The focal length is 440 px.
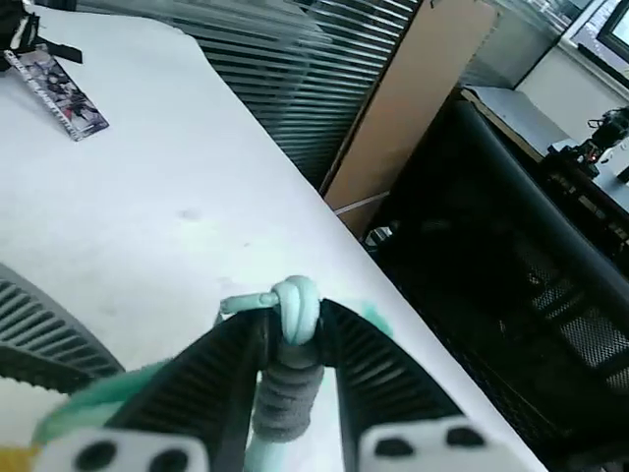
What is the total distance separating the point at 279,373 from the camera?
5.09 inches

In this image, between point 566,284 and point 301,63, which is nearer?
point 566,284

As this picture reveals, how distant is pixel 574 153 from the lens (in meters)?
1.123

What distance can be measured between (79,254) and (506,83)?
1.638m

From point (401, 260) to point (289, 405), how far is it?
2.140 feet

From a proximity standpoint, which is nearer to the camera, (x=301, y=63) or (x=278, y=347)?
(x=278, y=347)

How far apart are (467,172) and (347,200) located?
2.574 ft

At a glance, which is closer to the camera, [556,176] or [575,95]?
[556,176]

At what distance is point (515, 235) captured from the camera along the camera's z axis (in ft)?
1.830

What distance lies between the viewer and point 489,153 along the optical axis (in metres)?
0.562

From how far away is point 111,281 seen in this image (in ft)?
1.285

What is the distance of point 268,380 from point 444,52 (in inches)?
45.15

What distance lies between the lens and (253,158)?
623mm

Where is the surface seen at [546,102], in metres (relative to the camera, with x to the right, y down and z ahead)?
(0.919, -0.548, 1.827)

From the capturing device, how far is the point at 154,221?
18.17 inches

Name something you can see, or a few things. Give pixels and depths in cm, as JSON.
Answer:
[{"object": "small printed card", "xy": [59, 92], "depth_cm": 47.7}, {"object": "brown board", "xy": [423, 98], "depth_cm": 120.8}]

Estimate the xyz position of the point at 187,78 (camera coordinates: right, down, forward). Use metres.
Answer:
(-0.205, -0.238, 0.669)

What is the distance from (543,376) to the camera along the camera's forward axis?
588 millimetres
